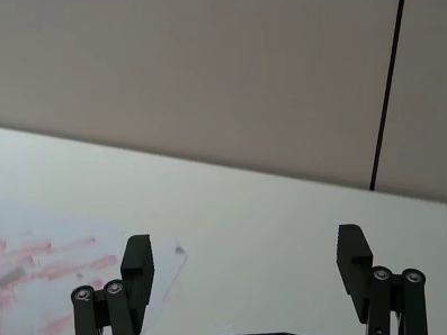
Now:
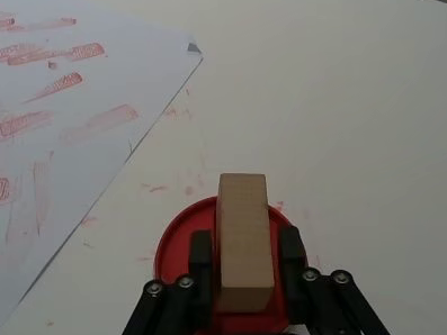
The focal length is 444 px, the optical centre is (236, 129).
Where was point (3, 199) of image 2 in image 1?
out of view
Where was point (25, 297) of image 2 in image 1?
out of view
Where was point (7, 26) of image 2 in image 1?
[46, 250]
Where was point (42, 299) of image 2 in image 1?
out of view
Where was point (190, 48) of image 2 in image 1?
[177, 251]
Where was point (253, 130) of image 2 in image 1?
[227, 307]
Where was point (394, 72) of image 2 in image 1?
[324, 248]
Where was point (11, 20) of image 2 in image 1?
[48, 245]
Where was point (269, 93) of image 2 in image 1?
[236, 277]
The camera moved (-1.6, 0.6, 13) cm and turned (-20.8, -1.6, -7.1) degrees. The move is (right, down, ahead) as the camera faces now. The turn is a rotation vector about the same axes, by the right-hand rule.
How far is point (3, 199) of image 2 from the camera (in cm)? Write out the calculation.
In image 1: out of view, so can't triangulate
Depth by eye ≈ 21.5 cm
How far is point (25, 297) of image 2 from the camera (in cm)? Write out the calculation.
In image 1: out of view, so can't triangulate
Depth by eye ≈ 18.9 cm
